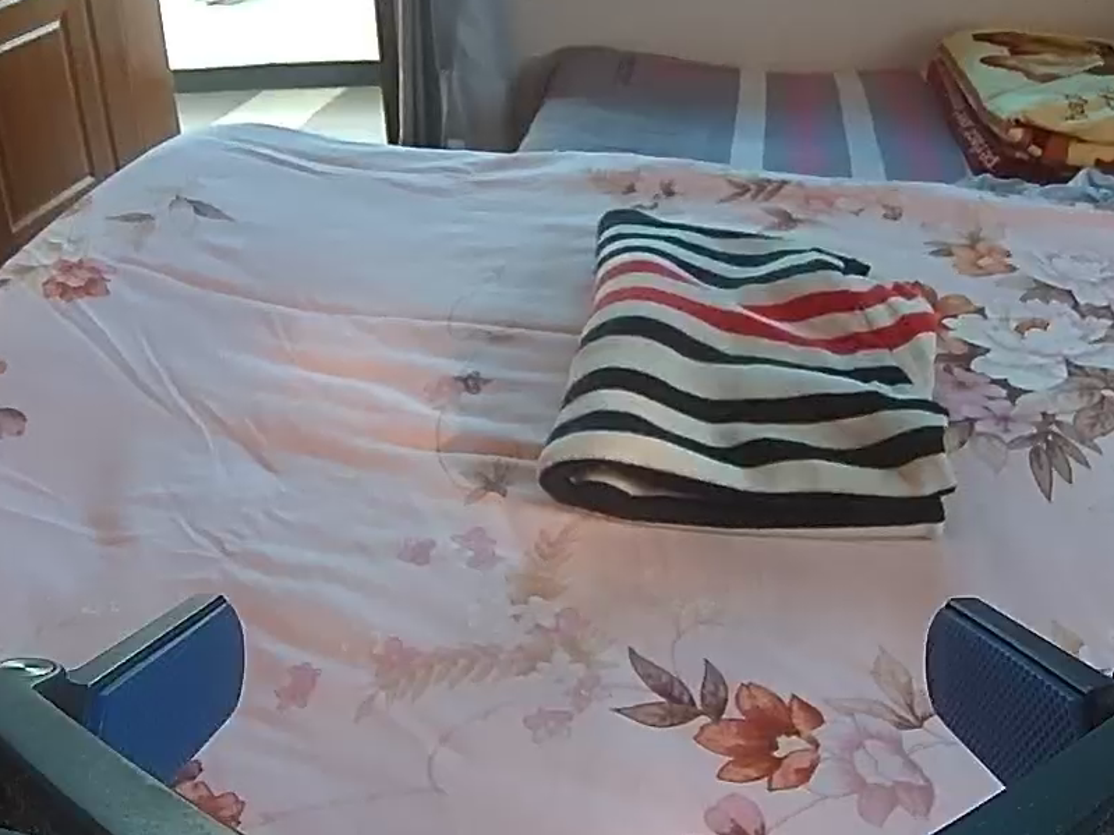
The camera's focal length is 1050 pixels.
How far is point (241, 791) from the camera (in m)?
0.407
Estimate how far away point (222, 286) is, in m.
0.756
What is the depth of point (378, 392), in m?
0.665
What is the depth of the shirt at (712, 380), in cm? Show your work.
True span ≈ 21.7 cm
Edge pixels: (572, 354), (948, 424)
Span in the image = √((948 − 572)² + (424 − 354)²) = 382 px
Distance = focal length × true span / span in the image = 1050 × 21.7 / 382 = 59.6 cm
